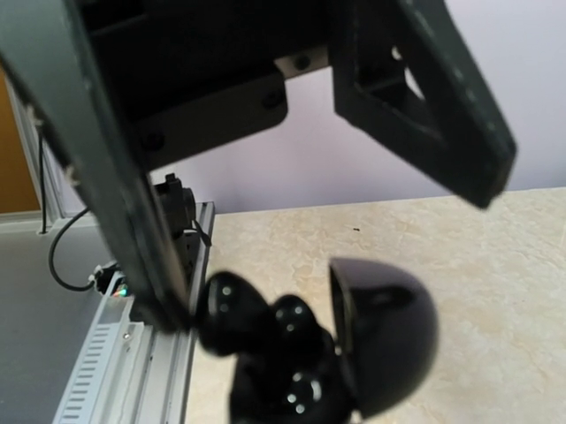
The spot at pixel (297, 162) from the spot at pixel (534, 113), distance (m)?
Roughly 0.45 m.
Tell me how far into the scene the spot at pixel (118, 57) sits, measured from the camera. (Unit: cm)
Looks like 12 cm.
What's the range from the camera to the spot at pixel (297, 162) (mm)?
Roughly 783 mm from the viewpoint.
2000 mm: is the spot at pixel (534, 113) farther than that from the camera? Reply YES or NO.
NO
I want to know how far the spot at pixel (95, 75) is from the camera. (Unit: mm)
77 mm or so.
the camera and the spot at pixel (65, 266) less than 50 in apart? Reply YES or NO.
YES
